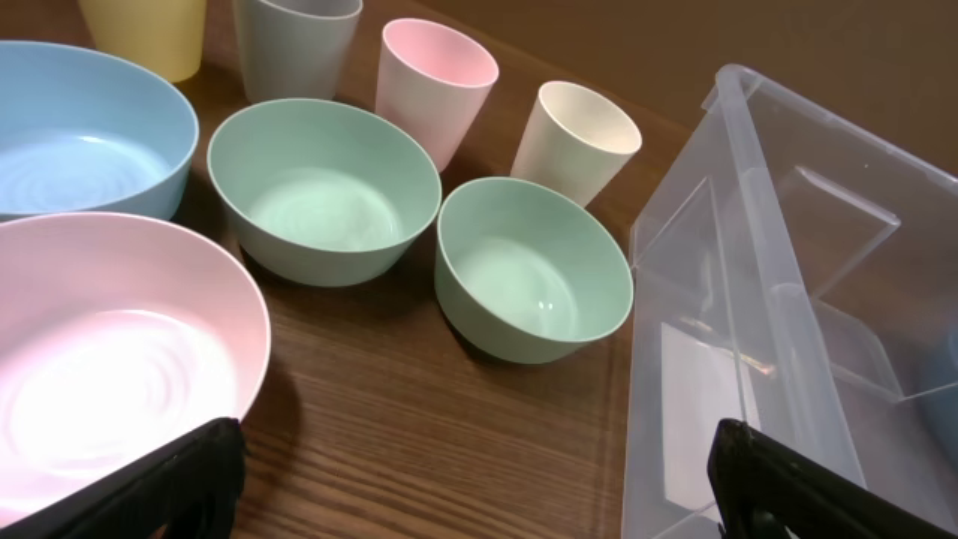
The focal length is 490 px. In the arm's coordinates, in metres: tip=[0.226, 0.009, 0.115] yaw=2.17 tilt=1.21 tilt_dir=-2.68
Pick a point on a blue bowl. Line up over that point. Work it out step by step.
Blue bowl: pixel (98, 120)
Going straight down, the gripper lands: below the picture
Error right in the picture ≈ -0.183 m
Error up in the picture ≈ 0.201 m
Picture right, in the arm's axes = (cos(yaw), sin(yaw)) = (cos(2.17), sin(2.17)) = (-0.564, 0.826)
Picture up, in the arm's axes = (-sin(yaw), cos(yaw)) = (-0.826, -0.564)
Move = error right × picture right + error up × picture up = -0.183 × (-0.564, 0.826) + 0.201 × (-0.826, -0.564) = (-0.063, -0.265) m
New position = tip + move = (0.226, 0.009) + (-0.063, -0.265) = (0.163, -0.256) m
Distance to move = √((-0.063)² + (-0.265)²) = 0.272 m
Lined up before moving (within 0.02 m)? 0.272 ≥ 0.02, so no
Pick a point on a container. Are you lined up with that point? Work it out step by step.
Container: pixel (794, 255)
Going straight down, the gripper lands: below the picture
Error right in the picture ≈ 0.129 m
Error up in the picture ≈ 0.091 m
Picture right, in the arm's axes = (cos(yaw), sin(yaw)) = (cos(2.17), sin(2.17)) = (-0.564, 0.826)
Picture up, in the arm's axes = (-sin(yaw), cos(yaw)) = (-0.826, -0.564)
Move = error right × picture right + error up × picture up = 0.129 × (-0.564, 0.826) + 0.091 × (-0.826, -0.564) = (-0.148, 0.055) m
New position = tip + move = (0.226, 0.009) + (-0.148, 0.055) = (0.078, 0.064) m
Distance to move = √((-0.148)² + 0.055²) = 0.158 m
Lined up (within 0.02 m)? 0.158 ≥ 0.02, so no
